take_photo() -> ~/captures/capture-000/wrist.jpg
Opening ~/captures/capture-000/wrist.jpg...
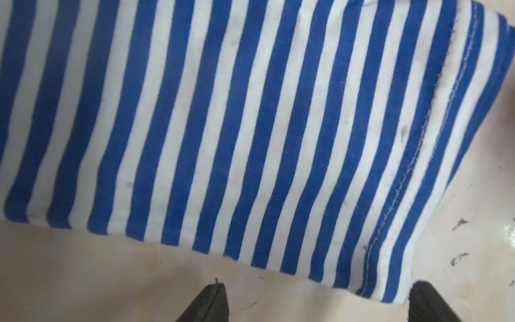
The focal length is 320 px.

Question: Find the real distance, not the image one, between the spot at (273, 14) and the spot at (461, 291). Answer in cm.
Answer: Approx. 13 cm.

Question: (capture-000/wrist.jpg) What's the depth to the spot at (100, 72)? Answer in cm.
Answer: Approx. 10 cm.

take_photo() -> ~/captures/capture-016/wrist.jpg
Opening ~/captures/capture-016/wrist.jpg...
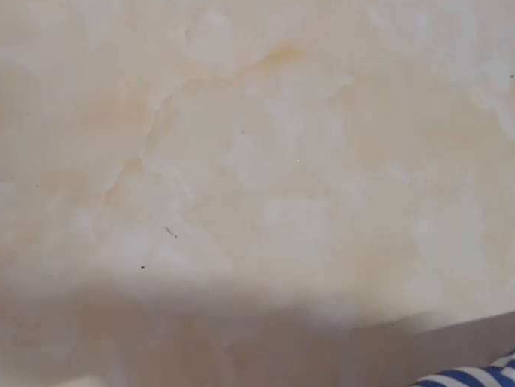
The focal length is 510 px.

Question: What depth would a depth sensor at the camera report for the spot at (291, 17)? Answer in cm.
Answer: Approx. 19 cm.

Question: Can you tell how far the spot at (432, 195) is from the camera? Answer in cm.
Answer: Approx. 20 cm.

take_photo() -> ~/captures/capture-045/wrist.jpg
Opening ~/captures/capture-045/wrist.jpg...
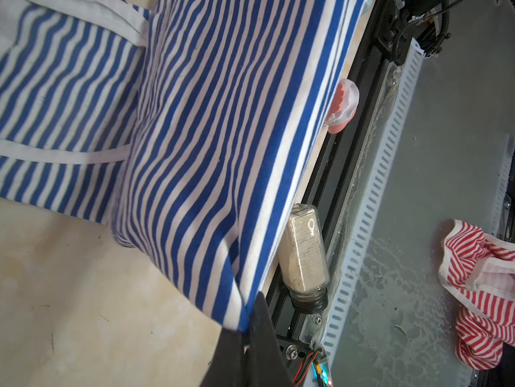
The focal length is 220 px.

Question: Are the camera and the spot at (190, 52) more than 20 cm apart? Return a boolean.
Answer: False

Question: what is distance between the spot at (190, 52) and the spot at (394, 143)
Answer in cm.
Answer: Approx. 34 cm.

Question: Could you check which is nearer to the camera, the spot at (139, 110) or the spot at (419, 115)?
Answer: The spot at (139, 110).

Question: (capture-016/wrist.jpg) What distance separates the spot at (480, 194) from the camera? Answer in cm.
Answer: Approx. 20 cm.

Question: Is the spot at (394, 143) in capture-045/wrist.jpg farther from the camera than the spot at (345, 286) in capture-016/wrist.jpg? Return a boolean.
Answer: True

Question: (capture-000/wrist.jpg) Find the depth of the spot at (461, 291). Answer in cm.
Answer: Approx. 13 cm.

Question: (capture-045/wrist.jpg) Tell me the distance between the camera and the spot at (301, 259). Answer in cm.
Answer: Approx. 23 cm.

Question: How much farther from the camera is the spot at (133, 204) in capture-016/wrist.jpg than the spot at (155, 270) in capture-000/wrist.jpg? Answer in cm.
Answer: 4 cm.

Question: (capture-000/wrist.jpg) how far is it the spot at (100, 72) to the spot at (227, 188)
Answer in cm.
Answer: Approx. 5 cm.

